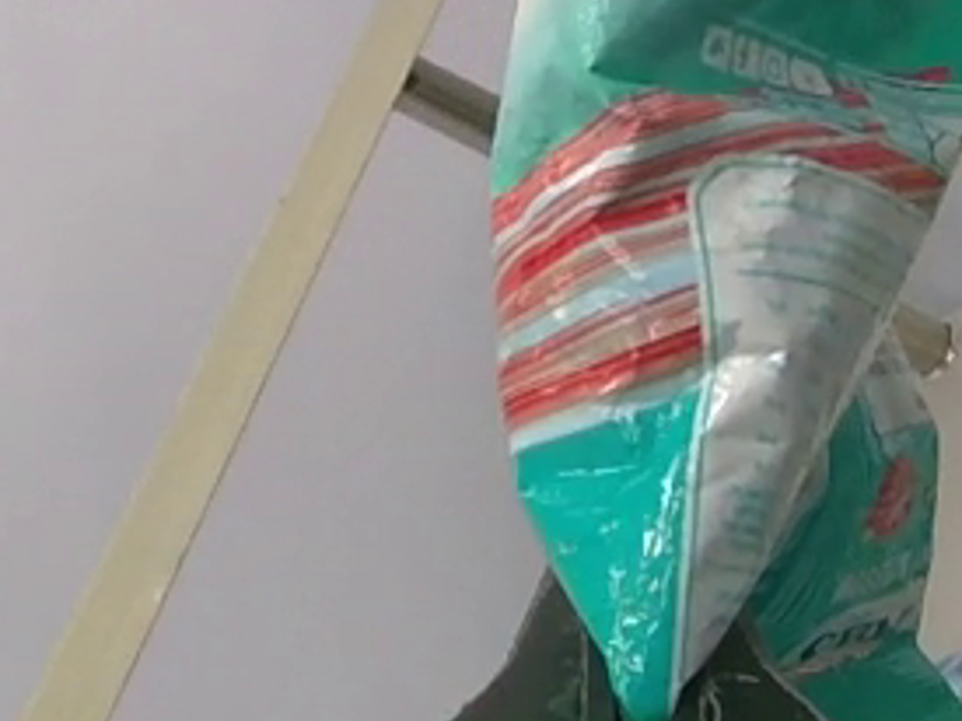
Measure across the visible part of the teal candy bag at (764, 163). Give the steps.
Real size ≈ 3.8 cm
Edges: (495, 149), (952, 173)
Size in the image = √((952 − 495)² + (173 − 149)²) = 458 px
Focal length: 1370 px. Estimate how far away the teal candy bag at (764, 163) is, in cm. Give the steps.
Distance = focal length × real size / size in the image = 1370 × 3.8 / 458 = 11.4 cm
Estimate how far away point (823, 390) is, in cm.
10.6
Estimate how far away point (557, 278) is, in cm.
11.0
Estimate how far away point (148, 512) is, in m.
0.29
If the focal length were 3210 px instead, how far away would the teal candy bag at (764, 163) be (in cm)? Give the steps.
Distance = focal length × real size / size in the image = 3210 × 3.8 / 458 = 26.6 cm
